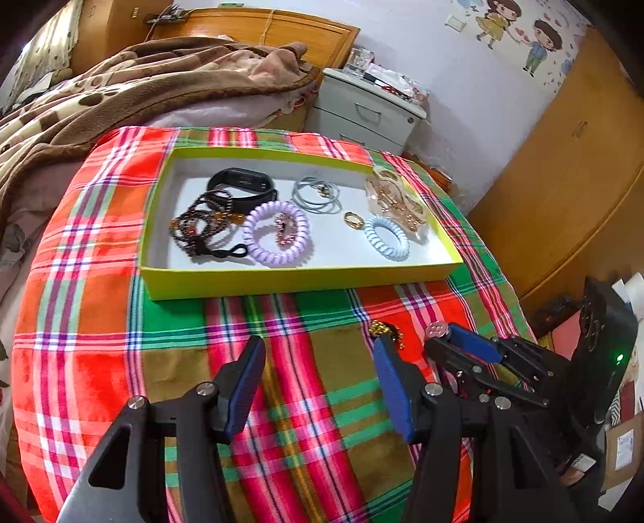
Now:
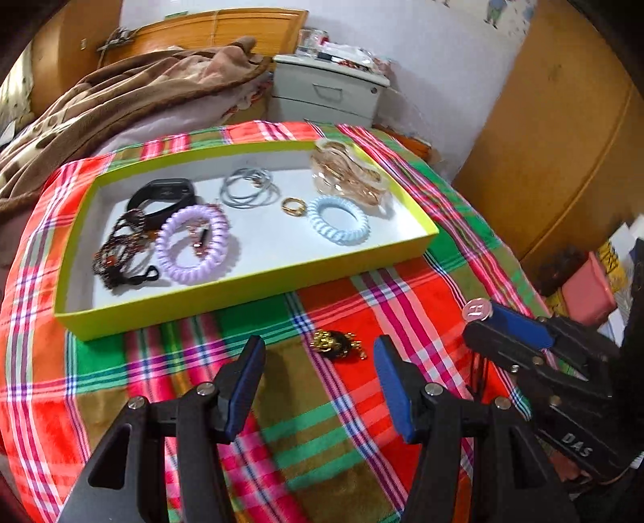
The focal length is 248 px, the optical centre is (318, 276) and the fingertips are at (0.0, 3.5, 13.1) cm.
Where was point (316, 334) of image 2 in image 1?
[373, 323]
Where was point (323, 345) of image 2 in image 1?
[378, 331]
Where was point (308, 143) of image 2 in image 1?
[365, 167]
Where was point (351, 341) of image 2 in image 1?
[398, 332]
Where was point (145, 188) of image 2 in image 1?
[223, 172]
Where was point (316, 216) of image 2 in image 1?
[372, 232]
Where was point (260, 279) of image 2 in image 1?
[329, 273]
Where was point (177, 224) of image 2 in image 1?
[264, 213]
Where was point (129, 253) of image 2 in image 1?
[215, 228]
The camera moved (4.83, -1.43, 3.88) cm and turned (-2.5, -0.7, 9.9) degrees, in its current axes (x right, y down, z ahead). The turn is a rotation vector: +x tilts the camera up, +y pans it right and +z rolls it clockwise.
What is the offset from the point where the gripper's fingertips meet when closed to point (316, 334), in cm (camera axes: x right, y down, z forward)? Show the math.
Same point in image 1: (373, 323)
Lens distortion: small
With the camera's turn undone = (373, 323) rotated by (2.5, 0.7, -9.9) degrees = (382, 302)
Shift in x = 382 − 316 = 66 px
Pixels from centre = 382 − 318 = 64 px
Depth = (focal length × move right − pixels from centre × move ahead) / shift = (248 × 4.83 − 64 × 3.88) / 66 = (1197.84 − 248.32) / 66 = 949.52 / 66 = 14.4 cm
Right of the camera = (x − centre x) × depth / focal length = (316 − 318) × 14.4 / 248 = -0.1 cm
Down from the camera = (y − centre y) × depth / focal length = (334 − 276) × 14.4 / 248 = 3.4 cm
From the fingertips = (right, down, depth) − fingertips = (-0.1, 3.4, 14.4) − (0.0, 3.5, 13.1) = (-0.1, -0.1, 1.3) cm
If I closed now, would that point be between the fingertips? maybe
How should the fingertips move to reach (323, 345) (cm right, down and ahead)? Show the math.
Same point in image 1: (378, 331)
Lens distortion: small
With the camera's turn undone = (378, 331) rotated by (2.5, 0.7, -9.9) degrees = (388, 309)
Shift in x = 388 − 323 = 65 px
Pixels from centre = 388 − 318 = 70 px
Depth = (focal length × move right − pixels from centre × move ahead) / shift = (248 × 4.83 − 70 × 3.88) / 65 = (1197.84 − 271.6) / 65 = 926.24 / 65 = 14.2 cm
Right of the camera = (x − centre x) × depth / focal length = (323 − 318) × 14.2 / 248 = 0.3 cm
Down from the camera = (y − centre y) × depth / focal length = (345 − 276) × 14.2 / 248 = 4.0 cm
From the fingertips = (right, down, depth) − fingertips = (0.3, 4.0, 14.2) − (0.0, 3.5, 13.1) = (0.3, 0.5, 1.1) cm
If I closed now, would that point be between the fingertips? maybe
